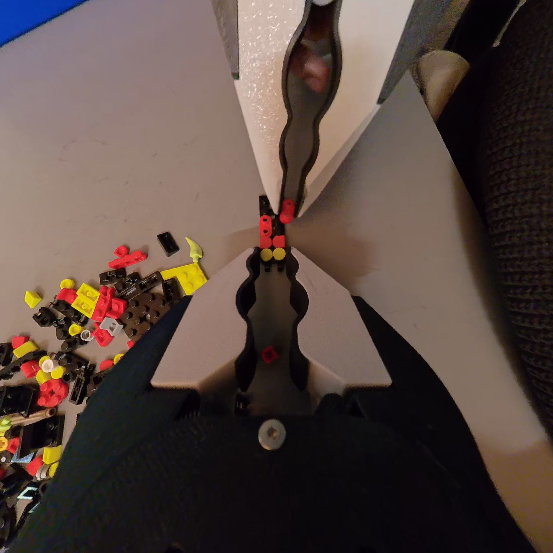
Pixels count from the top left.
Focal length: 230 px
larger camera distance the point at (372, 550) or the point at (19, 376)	the point at (19, 376)
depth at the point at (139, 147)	17.8 centimeters
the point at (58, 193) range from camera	17.4 centimeters
